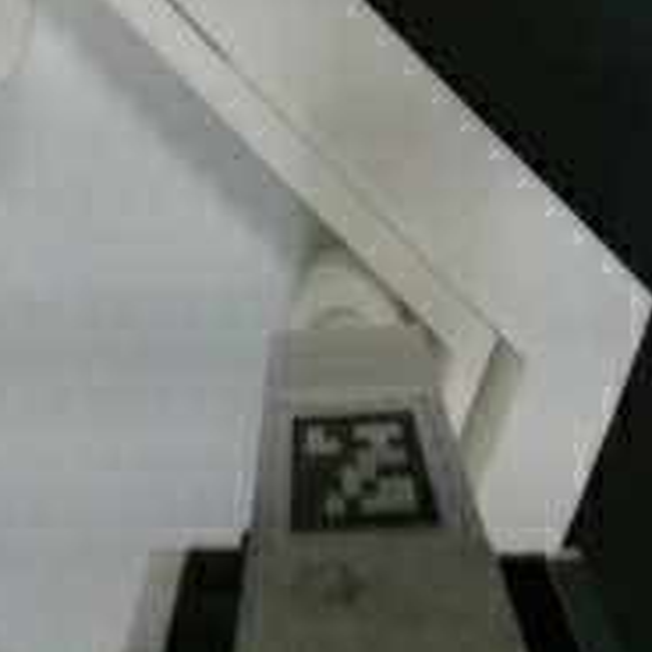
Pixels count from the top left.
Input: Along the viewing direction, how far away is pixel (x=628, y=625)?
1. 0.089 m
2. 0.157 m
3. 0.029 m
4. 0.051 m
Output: 2.
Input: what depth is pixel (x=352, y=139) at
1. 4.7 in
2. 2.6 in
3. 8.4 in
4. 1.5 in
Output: 1.
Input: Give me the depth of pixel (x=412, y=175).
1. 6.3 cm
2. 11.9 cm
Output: 2.
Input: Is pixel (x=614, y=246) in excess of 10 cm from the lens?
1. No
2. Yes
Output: 2.
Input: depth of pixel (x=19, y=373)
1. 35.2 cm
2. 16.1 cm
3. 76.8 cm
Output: 2.
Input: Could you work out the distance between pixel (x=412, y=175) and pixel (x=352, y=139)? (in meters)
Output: 0.014 m
